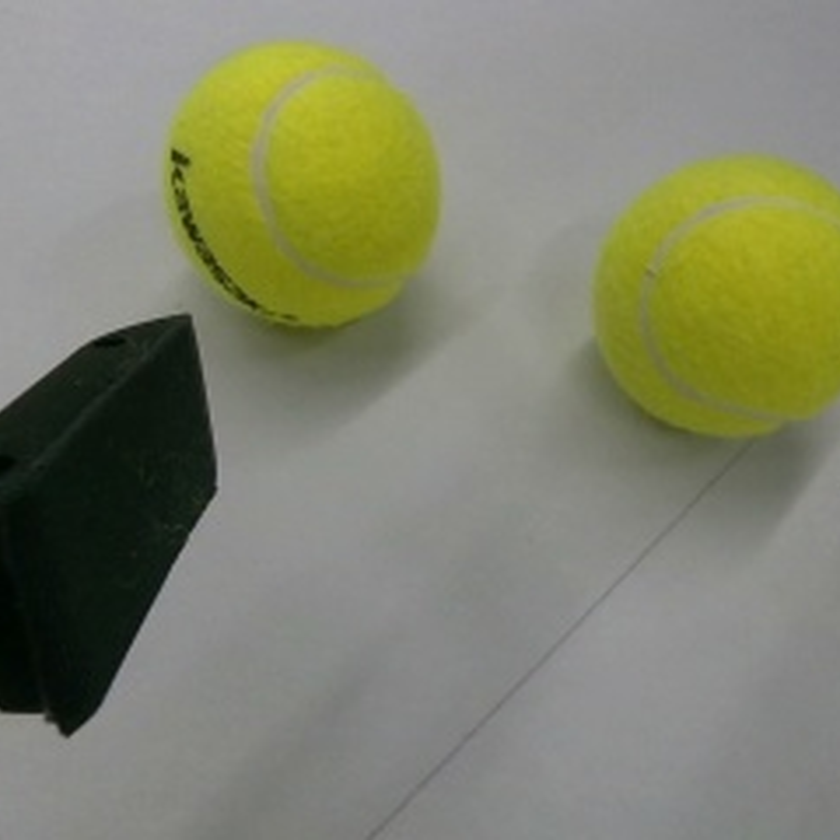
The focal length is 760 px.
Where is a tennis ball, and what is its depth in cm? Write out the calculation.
Position in the image: (302, 169)
Opposite edges: (169, 183), (439, 183)
Span in the image = 439 - 169 = 270 px
True span ≈ 5.9 cm
Depth = focal length * true span / span in the image = 760 * 5.9 / 270 = 16.6 cm
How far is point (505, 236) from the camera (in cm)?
23.4
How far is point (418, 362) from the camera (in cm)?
20.3
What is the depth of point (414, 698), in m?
0.155
